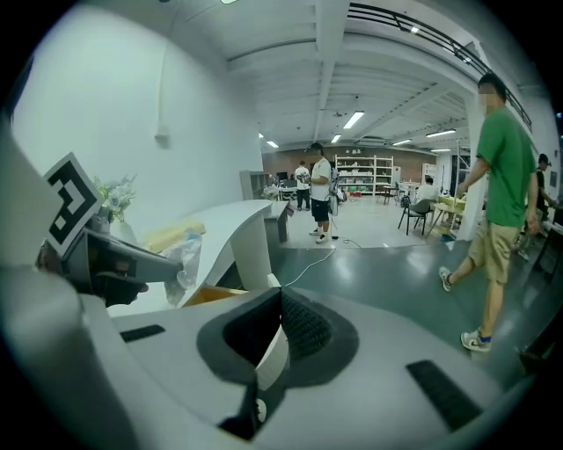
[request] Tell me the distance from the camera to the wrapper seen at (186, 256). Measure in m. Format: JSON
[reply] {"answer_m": 0.15}
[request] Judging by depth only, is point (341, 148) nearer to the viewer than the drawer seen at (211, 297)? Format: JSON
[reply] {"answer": false}
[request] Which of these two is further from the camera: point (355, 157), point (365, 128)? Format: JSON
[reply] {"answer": "point (355, 157)"}
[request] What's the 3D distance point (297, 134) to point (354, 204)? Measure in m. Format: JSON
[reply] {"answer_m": 3.39}
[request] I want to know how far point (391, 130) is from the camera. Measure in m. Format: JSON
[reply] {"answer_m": 3.31}
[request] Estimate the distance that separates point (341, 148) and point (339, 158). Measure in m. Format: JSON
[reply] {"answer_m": 0.49}
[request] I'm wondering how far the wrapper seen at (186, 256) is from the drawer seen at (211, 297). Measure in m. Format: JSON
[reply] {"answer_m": 0.36}
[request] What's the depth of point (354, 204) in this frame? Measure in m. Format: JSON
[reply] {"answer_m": 4.39}
